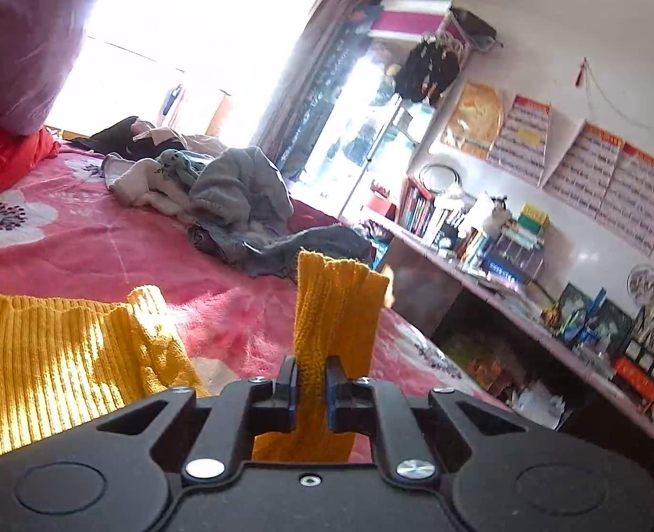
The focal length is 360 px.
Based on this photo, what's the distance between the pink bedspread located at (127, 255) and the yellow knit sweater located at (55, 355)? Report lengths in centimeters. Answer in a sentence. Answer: The distance of the pink bedspread located at (127, 255) from the yellow knit sweater located at (55, 355) is about 25cm.
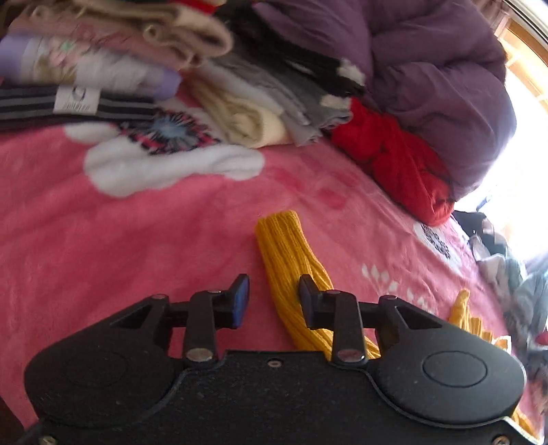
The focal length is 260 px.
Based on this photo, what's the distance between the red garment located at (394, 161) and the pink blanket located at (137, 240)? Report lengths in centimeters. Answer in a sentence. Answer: The distance of the red garment located at (394, 161) from the pink blanket located at (137, 240) is about 50cm.
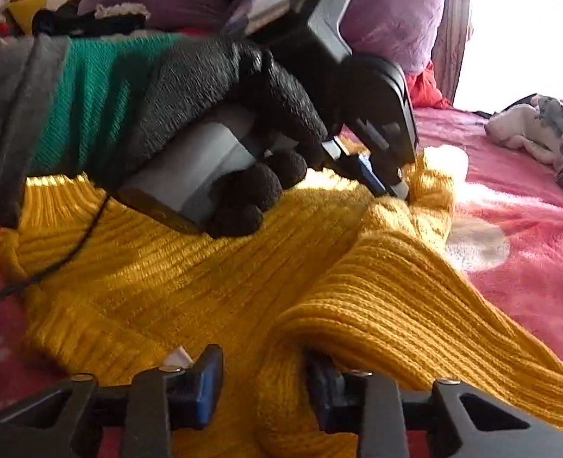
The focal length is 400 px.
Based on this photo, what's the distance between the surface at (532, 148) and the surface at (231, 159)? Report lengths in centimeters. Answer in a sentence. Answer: The distance of the surface at (532, 148) from the surface at (231, 159) is about 67cm.
